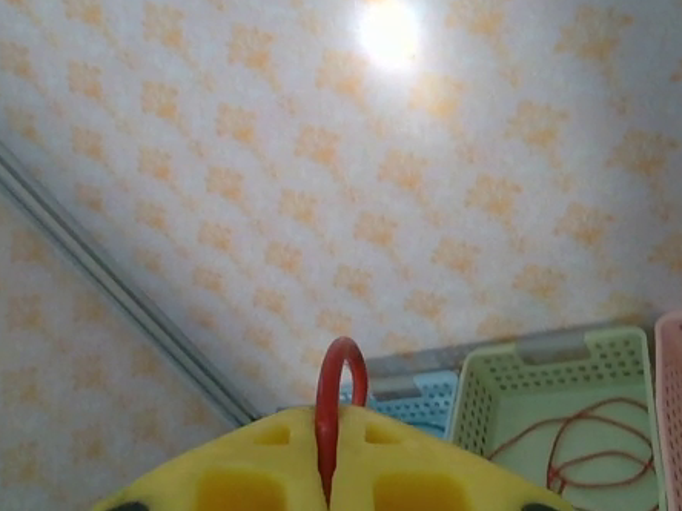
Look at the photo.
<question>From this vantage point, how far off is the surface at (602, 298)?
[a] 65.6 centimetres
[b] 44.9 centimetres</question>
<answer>a</answer>
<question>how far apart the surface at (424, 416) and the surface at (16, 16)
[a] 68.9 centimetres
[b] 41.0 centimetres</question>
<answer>a</answer>
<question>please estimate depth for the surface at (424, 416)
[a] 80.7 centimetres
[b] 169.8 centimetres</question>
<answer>a</answer>
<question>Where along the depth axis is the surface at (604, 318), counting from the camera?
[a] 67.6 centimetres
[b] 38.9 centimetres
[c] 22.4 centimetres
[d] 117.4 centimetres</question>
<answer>a</answer>
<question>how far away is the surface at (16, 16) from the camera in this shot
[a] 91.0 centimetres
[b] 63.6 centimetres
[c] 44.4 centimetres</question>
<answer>b</answer>
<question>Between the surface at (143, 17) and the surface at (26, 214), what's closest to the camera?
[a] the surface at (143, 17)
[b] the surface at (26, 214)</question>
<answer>a</answer>
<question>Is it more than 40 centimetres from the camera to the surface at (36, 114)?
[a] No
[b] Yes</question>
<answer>b</answer>
